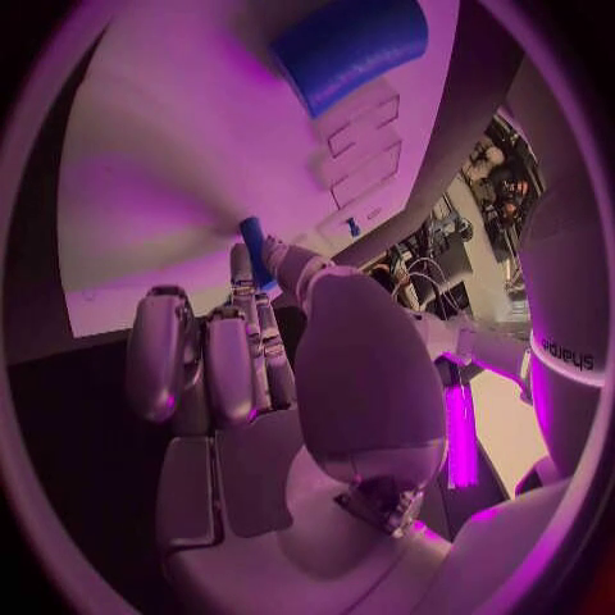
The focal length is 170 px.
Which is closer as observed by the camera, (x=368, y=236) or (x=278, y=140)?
(x=278, y=140)

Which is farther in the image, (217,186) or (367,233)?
(367,233)

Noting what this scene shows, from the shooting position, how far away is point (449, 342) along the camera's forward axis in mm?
351

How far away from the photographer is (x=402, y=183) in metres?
0.198

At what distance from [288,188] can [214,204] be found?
5.9 centimetres

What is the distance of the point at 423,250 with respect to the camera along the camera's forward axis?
0.682 meters

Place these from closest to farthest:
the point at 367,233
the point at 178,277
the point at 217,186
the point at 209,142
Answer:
the point at 209,142 < the point at 217,186 < the point at 178,277 < the point at 367,233

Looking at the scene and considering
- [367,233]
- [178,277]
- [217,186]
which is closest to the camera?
[217,186]

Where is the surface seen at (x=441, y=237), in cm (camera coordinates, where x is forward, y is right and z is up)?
(125.9, 130.2, 52.5)

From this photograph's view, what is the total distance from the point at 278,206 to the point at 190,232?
75mm

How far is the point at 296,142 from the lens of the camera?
9.1 cm

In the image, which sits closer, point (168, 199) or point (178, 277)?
point (168, 199)

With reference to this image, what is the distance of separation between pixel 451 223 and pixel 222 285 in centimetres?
180.6

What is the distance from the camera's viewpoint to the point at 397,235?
498 millimetres

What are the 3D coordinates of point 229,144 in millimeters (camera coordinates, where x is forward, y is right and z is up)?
(71, -39, 70)

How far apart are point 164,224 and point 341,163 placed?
128 mm

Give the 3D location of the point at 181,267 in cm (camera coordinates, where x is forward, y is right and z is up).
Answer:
(13.1, -11.0, 2.9)

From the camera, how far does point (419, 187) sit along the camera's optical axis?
0.780 feet

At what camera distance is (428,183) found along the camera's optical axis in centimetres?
23.7

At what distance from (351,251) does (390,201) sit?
0.174m

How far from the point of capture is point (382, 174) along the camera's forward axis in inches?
5.12

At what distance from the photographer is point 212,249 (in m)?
0.139
